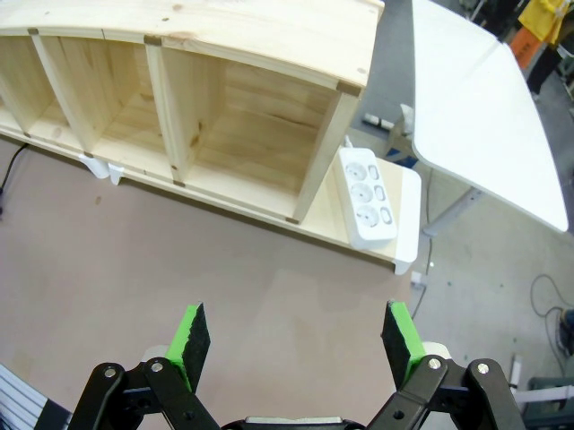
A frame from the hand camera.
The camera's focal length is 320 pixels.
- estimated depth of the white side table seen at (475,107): 885 millimetres
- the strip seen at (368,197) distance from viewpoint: 517 millimetres
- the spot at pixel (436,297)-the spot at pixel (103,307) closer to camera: The spot at pixel (103,307)
